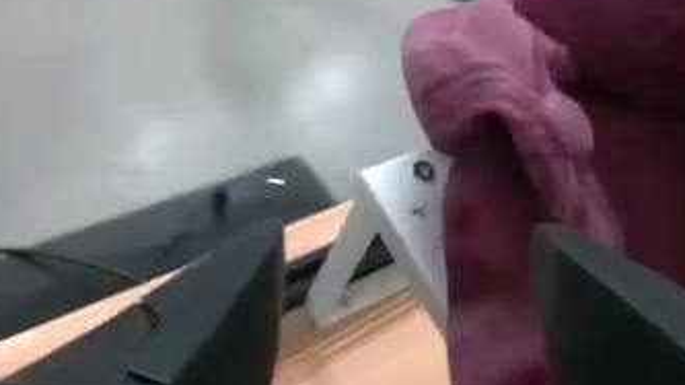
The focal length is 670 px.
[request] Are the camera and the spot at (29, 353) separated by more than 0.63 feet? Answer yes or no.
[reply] yes
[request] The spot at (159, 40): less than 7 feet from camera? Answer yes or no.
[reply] yes
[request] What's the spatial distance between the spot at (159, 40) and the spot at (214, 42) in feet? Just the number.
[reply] 0.4
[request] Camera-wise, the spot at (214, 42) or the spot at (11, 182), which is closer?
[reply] spot at (11, 182)
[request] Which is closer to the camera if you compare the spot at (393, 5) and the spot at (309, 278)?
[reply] spot at (309, 278)
